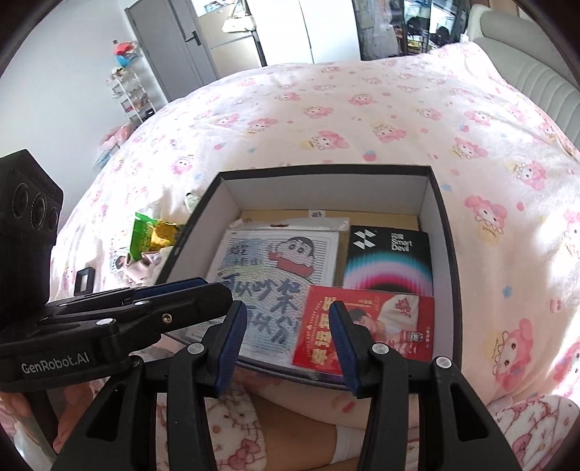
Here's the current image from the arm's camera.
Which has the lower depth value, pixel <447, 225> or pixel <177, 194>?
Pixel <447, 225>.
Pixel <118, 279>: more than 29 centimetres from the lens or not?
Yep.
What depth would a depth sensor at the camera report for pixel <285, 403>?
About 20.6 centimetres.
